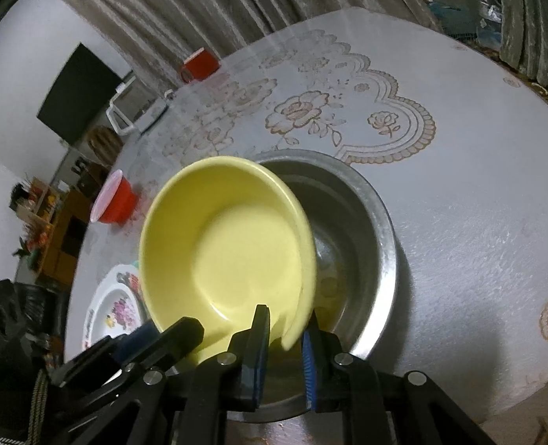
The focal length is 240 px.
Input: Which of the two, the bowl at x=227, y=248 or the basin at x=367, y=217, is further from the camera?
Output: the bowl
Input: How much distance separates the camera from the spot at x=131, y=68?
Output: 146.3 centimeters
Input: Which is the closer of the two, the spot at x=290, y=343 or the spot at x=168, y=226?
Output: the spot at x=290, y=343
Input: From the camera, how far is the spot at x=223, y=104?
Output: 42.8 centimeters
